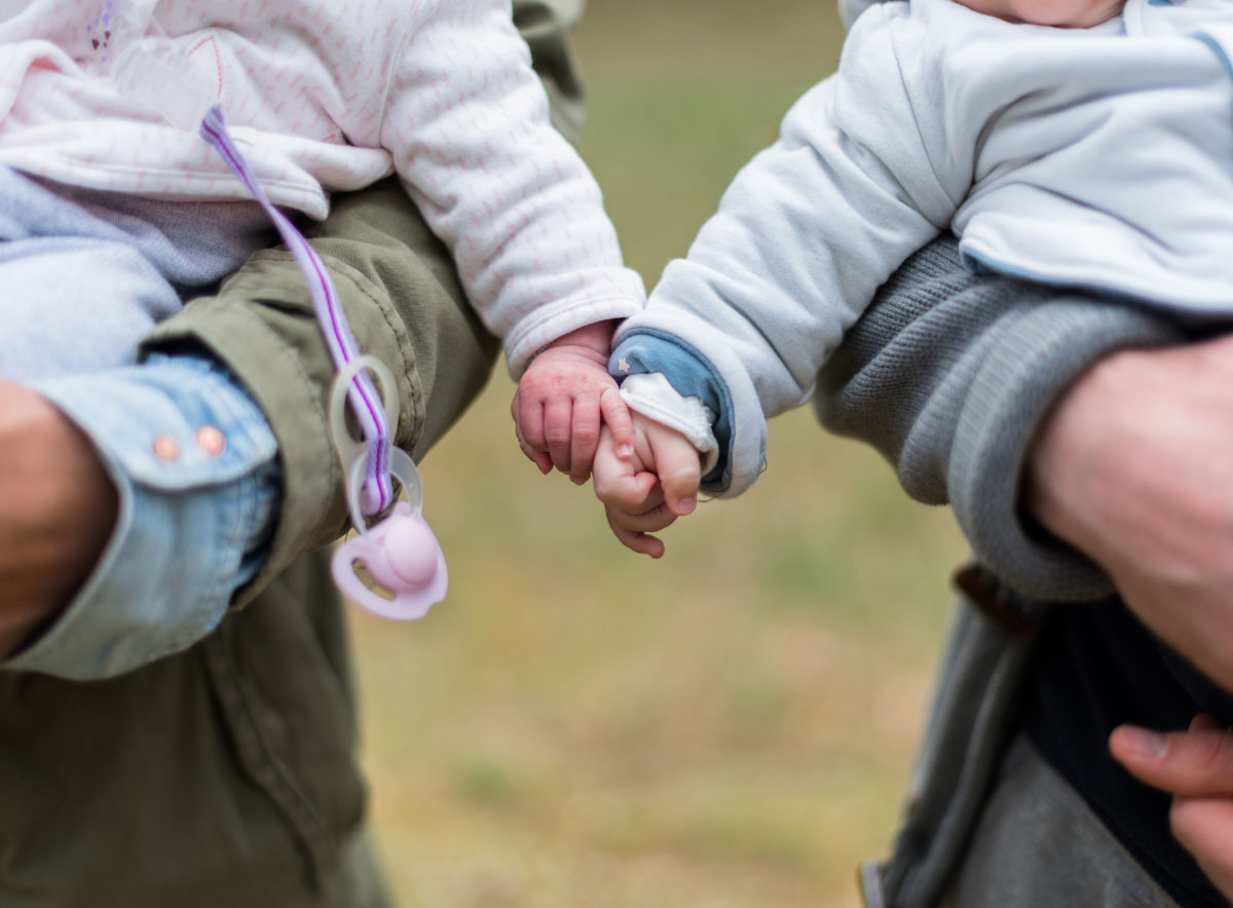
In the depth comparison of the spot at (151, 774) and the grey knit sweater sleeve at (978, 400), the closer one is the grey knit sweater sleeve at (978, 400).
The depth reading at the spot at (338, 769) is 80.9 cm.
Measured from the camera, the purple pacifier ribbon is 57.1 cm away.
